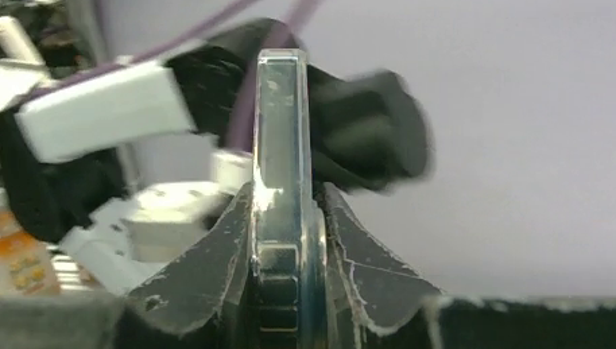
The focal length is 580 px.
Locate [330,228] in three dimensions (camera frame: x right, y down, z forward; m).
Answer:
(0.004, 0.010, 0.110)

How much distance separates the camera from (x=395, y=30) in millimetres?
684

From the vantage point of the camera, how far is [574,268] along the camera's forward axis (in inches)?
31.17

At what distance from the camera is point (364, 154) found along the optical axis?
0.344m

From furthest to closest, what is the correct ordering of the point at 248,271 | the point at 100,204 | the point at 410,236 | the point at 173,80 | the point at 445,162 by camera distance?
the point at 410,236, the point at 445,162, the point at 100,204, the point at 173,80, the point at 248,271

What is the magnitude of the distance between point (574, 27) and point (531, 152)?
16.1cm

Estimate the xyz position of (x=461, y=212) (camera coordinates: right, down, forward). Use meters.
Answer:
(0.204, 0.049, 0.787)

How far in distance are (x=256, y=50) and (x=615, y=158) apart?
0.534m

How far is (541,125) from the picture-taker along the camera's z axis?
705 mm

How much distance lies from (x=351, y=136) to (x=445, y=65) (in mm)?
390

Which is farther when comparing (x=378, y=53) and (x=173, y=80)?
(x=378, y=53)

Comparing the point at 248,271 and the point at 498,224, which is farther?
the point at 498,224

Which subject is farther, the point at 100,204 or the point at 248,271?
the point at 100,204

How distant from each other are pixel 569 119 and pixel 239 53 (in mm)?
494

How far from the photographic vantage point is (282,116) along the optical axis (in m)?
0.122

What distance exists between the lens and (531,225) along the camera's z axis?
2.540ft

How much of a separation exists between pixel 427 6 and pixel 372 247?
61.4 cm

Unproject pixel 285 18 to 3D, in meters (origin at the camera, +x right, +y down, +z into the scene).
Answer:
(-0.028, -0.193, 0.706)

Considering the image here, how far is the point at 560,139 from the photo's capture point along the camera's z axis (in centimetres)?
70.8

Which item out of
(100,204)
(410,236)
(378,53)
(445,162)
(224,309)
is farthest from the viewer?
(410,236)

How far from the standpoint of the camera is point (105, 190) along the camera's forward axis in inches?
20.95

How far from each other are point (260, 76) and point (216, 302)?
0.066 metres

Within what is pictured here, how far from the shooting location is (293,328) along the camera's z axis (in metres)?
0.101
